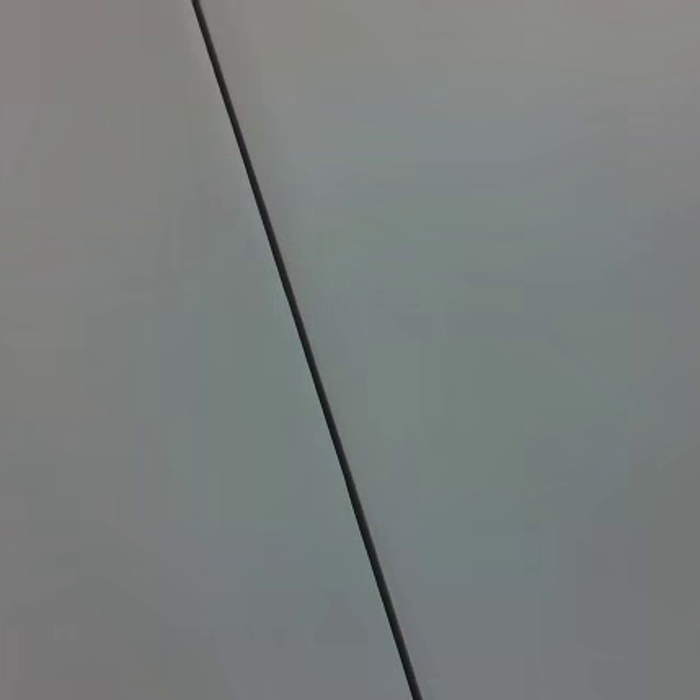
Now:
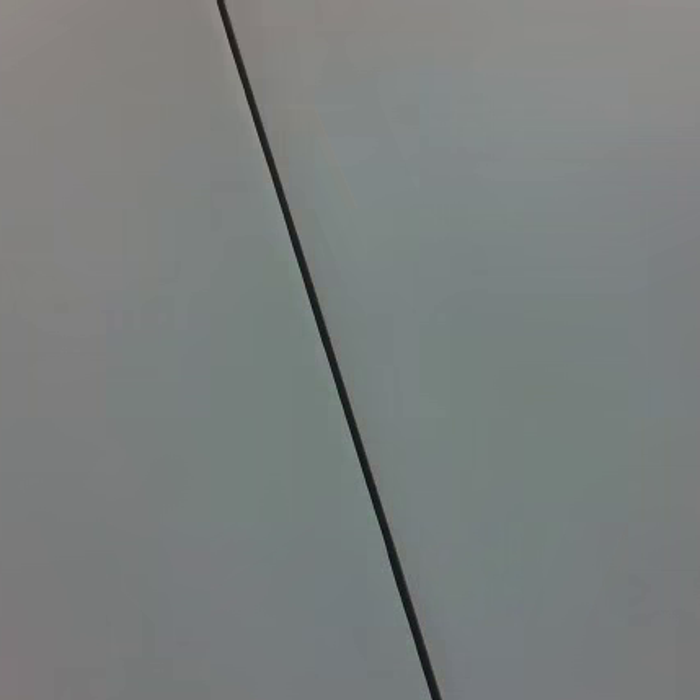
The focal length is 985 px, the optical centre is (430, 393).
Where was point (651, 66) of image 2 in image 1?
[598, 35]
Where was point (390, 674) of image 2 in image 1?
[350, 603]
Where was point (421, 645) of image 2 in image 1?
[380, 576]
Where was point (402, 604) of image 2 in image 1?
[361, 539]
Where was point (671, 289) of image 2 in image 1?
[614, 246]
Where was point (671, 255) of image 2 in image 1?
[615, 214]
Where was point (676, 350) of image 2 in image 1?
[618, 302]
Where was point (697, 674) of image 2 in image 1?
[634, 599]
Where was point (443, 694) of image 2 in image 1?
[399, 620]
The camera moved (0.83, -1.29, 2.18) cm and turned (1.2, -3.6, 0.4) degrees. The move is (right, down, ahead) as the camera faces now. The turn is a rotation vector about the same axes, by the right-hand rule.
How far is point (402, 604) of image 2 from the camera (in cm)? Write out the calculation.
In image 1: (361, 539)
Lens distortion: small
Without the rotation = (361, 539) rotated by (-1.2, 3.6, -0.4) degrees = (424, 560)
Parallax in y = 560 - 604 = -44 px
Pixels from centre = 560 - 393 = 167 px
Depth = (focal length * move down - pixels from centre * move ahead) / parallax = (985 * (-1.29) - 167 * 2.18) / (-44) = (-1270.65 - 364.06) / (-44) = -1634.71 / (-44) = 37.2 cm
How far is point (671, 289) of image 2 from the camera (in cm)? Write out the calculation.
In image 1: (614, 246)
Lens distortion: small
Without the rotation = (614, 246) rotated by (-1.2, 3.6, -0.4) degrees = (677, 264)
Parallax in y = 264 - 289 = -25 px
Pixels from centre = 264 - 393 = -129 px
Depth = (focal length * move down - pixels from centre * move ahead) / parallax = (985 * (-1.29) - (-129) * 2.18) / (-25) = (-1270.65 - (-281.22)) / (-25) = -989.43 / (-25) = 39.6 cm
